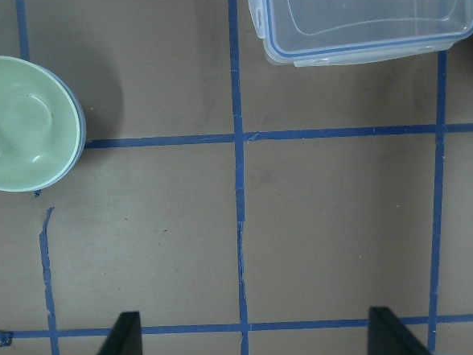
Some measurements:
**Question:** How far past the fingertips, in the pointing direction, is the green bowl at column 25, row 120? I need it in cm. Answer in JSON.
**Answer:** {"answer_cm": 28.5}

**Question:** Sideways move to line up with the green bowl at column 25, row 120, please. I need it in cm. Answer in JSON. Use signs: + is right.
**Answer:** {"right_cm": -24.4}

